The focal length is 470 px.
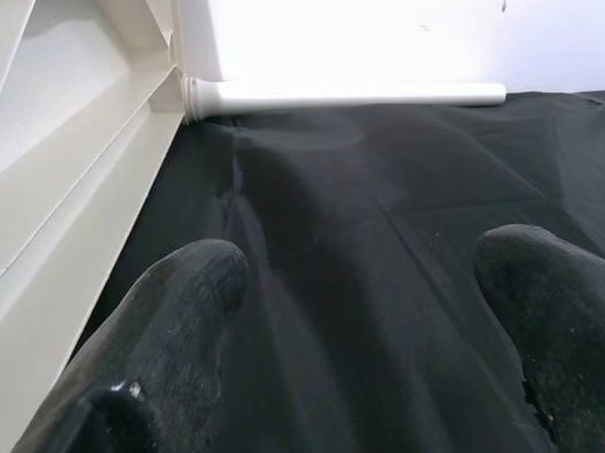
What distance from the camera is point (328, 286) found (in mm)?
235

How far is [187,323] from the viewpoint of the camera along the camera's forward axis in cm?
7.1

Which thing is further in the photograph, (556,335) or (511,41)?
(511,41)

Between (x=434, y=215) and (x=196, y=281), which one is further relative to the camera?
(x=434, y=215)

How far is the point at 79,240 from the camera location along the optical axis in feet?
0.894

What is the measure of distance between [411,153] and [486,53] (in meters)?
0.263

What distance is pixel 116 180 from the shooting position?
1.152 ft

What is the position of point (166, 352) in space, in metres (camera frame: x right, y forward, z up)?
(-0.018, 0.065, -0.017)

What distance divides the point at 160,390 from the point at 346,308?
0.536ft

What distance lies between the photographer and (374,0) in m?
0.515

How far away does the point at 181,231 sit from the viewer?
0.944 feet

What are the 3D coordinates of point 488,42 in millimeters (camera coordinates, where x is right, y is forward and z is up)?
(231, 553, 228)

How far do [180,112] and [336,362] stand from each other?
0.406 meters

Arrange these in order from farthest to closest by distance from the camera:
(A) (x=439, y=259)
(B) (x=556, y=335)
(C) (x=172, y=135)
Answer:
1. (C) (x=172, y=135)
2. (A) (x=439, y=259)
3. (B) (x=556, y=335)

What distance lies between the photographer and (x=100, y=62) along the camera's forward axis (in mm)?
347

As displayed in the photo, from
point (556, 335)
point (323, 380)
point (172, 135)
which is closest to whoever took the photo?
point (556, 335)

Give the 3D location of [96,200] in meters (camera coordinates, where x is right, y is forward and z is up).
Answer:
(-0.140, 0.321, 0.018)

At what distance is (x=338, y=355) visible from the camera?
195 mm

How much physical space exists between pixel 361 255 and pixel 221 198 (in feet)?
0.389

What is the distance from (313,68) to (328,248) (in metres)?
0.332

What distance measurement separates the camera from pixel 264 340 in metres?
0.203

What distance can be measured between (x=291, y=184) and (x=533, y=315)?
273mm

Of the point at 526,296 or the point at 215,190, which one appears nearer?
the point at 526,296
